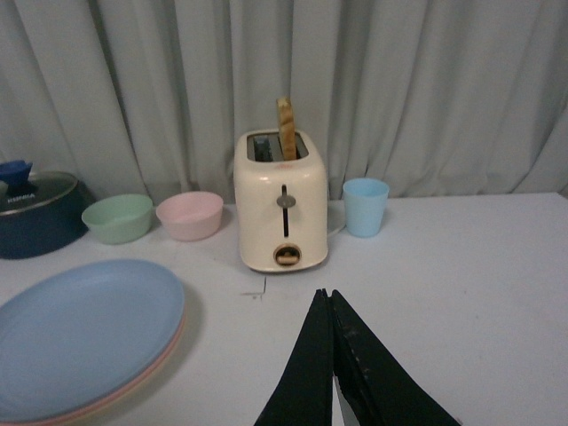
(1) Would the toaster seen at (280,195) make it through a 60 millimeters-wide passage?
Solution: no
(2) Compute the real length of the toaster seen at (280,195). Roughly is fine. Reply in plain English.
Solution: 198 millimeters end to end.
